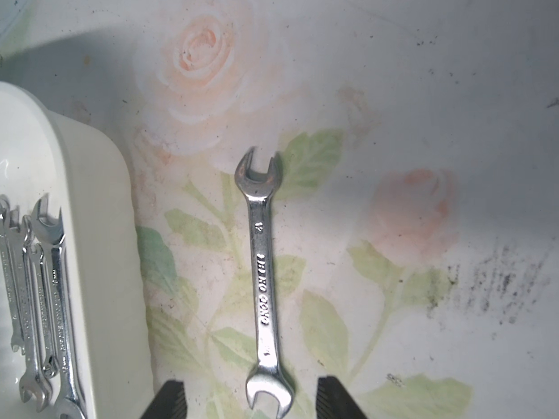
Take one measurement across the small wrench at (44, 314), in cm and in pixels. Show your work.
Actual size ≈ 10.4 cm
Edge pixels: (37, 242), (51, 377)
Apparent size = √((51 - 37)² + (377 - 242)²) = 136 px
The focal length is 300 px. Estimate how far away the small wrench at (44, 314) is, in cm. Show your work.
Depth = focal length × actual size / apparent size = 300 × 10.4 / 136 = 22.9 cm
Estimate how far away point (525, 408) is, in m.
0.150
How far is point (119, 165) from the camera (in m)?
0.195
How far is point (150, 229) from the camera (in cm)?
21.0
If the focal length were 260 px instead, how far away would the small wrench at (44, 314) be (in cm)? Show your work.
Depth = focal length × actual size / apparent size = 260 × 10.4 / 136 = 19.9 cm
